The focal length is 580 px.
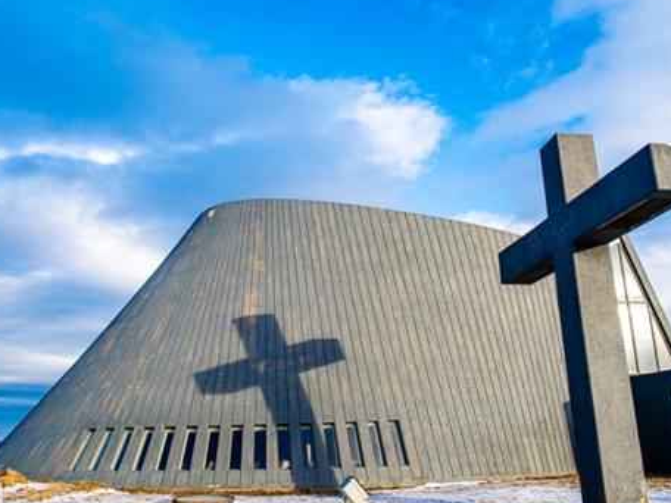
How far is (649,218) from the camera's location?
28.5 feet

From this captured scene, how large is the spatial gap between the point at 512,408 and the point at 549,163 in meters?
9.11

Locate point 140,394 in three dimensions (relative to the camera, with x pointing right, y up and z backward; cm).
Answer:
(-568, -418, -1662)

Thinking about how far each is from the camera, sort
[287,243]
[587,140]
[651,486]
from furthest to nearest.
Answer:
[287,243]
[651,486]
[587,140]

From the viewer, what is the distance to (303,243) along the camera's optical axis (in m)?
20.4

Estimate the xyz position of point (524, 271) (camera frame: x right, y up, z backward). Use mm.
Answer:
(3662, -392, -11274)

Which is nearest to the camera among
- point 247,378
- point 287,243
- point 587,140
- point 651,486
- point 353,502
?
point 353,502

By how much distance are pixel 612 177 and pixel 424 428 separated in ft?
31.3

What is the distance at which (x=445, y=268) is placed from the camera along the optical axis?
19690 mm

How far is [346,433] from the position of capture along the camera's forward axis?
50.5 ft

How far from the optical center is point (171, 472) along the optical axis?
14.5 m

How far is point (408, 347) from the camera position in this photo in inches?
694

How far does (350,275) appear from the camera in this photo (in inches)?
760

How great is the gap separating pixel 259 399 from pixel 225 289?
14.8 feet

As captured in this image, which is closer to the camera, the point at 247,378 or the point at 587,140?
the point at 587,140

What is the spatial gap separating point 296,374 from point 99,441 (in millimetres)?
5716

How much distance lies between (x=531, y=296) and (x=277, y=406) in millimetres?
9627

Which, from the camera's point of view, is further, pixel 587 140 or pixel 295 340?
pixel 295 340

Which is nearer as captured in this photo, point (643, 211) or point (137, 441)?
point (643, 211)

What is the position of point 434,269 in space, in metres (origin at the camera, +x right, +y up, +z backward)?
(3.35, -0.63, -19.62)

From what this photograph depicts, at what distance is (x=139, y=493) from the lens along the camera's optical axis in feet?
44.7

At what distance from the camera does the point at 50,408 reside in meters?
18.3

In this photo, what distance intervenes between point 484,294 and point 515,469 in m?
5.73
